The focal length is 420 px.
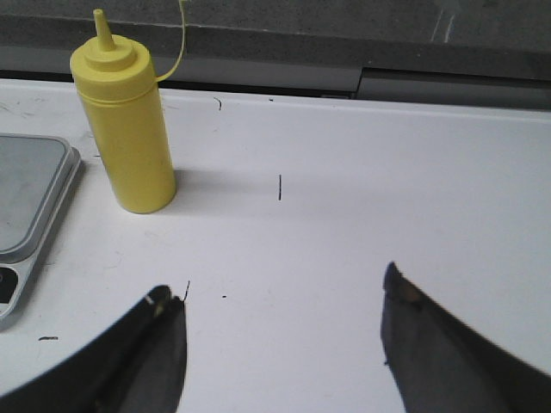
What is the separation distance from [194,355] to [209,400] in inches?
1.46

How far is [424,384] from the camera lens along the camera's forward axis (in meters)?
0.087

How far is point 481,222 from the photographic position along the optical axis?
458 millimetres

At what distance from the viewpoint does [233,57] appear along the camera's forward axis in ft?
1.721

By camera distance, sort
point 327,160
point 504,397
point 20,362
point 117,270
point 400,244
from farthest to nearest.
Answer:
point 327,160
point 400,244
point 117,270
point 20,362
point 504,397

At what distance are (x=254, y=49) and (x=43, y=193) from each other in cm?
28.4

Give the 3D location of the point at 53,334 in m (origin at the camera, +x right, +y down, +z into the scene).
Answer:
(-0.182, 0.114, 0.355)

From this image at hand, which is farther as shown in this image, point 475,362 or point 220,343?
point 220,343

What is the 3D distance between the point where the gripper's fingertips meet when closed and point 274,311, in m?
0.272

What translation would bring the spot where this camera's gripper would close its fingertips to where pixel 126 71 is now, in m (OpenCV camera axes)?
(-0.113, -0.126, 0.204)

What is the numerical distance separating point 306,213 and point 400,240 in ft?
0.331

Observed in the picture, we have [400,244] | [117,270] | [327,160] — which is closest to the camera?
[117,270]

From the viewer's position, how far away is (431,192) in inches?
19.01

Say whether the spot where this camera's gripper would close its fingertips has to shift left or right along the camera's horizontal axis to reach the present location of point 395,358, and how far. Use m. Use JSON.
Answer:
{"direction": "right", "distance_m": 0.027}

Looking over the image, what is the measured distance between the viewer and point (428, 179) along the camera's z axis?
495 mm

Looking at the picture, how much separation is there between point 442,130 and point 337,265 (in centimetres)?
25.9

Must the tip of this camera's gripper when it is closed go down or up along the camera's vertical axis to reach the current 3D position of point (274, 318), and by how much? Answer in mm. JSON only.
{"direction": "down", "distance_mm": 76}

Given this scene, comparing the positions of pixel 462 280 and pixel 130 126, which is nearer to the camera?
pixel 130 126

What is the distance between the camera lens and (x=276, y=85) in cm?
57.7

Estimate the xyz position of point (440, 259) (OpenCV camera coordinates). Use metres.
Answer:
(0.167, 0.063, 0.425)

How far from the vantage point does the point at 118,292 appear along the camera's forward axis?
1.255 feet

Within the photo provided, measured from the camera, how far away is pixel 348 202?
0.466 meters

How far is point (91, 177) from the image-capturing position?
46.5 centimetres

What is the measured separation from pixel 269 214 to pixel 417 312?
1.180 feet

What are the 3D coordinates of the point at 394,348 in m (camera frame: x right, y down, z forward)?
(0.030, 0.037, 0.104)

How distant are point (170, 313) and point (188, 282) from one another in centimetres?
30.1
